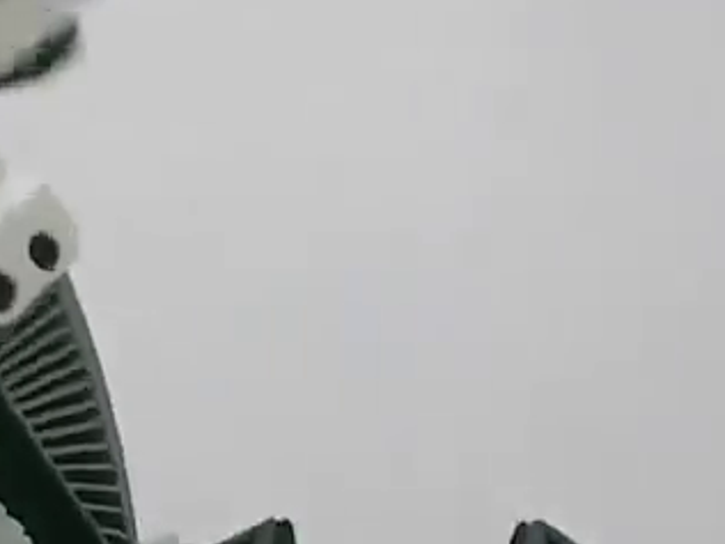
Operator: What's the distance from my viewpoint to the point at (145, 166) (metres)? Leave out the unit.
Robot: 0.603
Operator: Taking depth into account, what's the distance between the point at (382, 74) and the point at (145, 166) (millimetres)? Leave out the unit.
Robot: 160
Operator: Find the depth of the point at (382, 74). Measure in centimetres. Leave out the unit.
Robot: 52.6
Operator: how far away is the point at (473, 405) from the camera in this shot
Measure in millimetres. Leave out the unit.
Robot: 528
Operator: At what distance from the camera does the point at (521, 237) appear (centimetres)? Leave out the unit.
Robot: 50.5
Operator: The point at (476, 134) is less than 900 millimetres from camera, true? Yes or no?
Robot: yes
